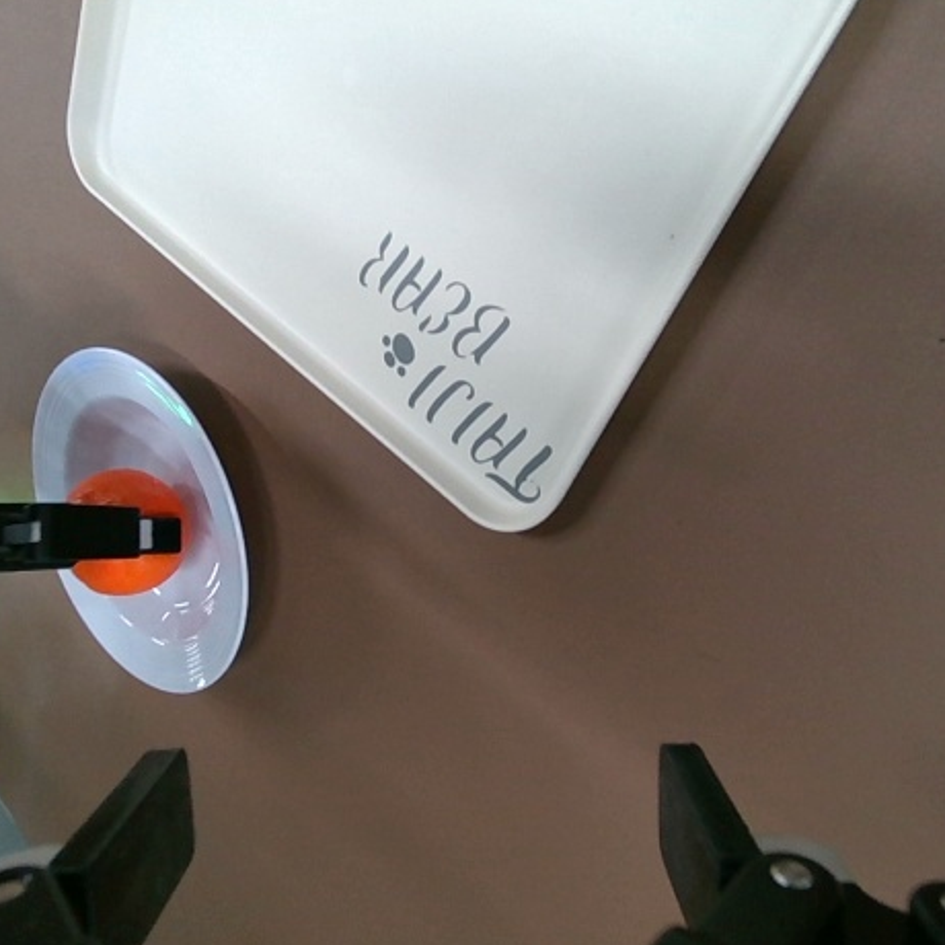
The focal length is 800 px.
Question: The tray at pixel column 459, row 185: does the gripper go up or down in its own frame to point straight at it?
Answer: up

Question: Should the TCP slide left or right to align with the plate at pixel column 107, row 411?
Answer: left

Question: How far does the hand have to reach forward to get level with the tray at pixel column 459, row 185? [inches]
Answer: 7.5 in

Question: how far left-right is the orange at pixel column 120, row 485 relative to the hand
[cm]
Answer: left 19.6 cm

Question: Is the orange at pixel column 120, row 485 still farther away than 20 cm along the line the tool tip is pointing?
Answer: yes

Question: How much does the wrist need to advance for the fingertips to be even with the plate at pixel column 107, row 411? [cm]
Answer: 33.3 cm

